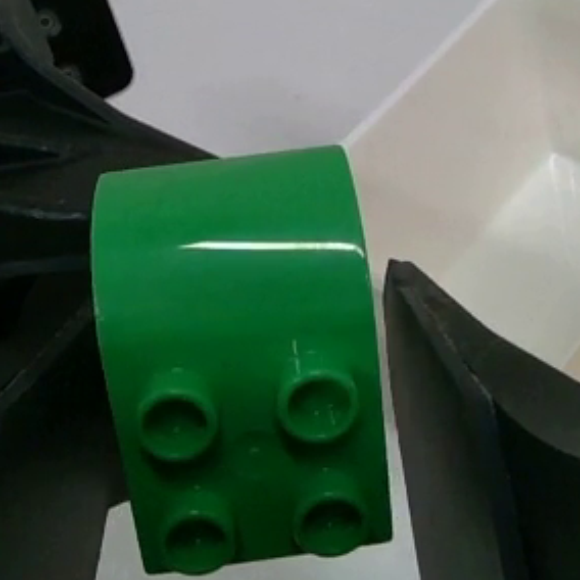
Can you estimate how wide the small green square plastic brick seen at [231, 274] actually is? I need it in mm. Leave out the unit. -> 32
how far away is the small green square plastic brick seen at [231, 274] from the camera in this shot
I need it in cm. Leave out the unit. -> 9.5
